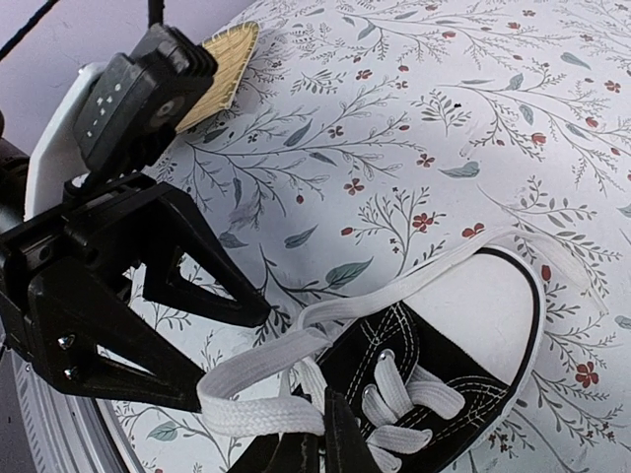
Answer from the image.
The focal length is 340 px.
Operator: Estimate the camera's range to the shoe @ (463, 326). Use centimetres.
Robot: 12.8
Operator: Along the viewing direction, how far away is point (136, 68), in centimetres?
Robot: 7.8
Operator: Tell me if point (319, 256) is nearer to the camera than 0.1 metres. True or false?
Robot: False
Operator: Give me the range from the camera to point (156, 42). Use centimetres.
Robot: 8.3
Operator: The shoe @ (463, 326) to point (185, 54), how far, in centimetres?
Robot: 14.3
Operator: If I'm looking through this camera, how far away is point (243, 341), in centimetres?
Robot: 21.1
